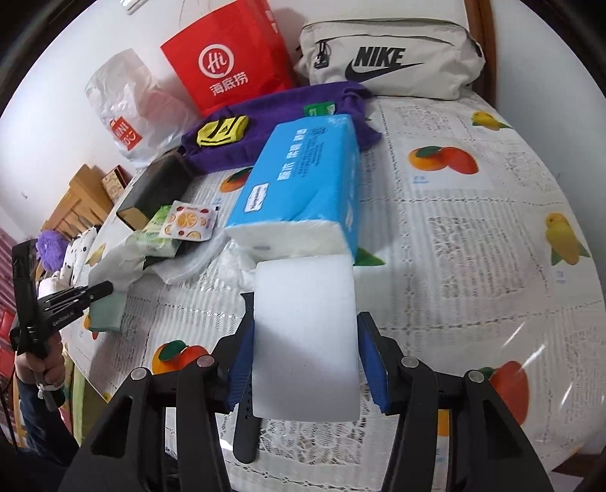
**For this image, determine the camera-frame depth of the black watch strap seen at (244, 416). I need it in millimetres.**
About 134 millimeters

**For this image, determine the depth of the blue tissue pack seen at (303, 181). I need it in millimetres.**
About 161 millimeters

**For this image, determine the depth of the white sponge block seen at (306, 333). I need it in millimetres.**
About 101 millimeters

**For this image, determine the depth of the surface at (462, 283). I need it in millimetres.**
About 144 millimeters

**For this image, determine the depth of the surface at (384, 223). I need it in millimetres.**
About 192 millimeters

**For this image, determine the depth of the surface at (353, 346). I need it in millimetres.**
About 96 millimeters

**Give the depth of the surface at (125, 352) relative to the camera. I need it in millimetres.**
About 196 millimeters

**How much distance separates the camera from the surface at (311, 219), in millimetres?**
About 145 millimeters

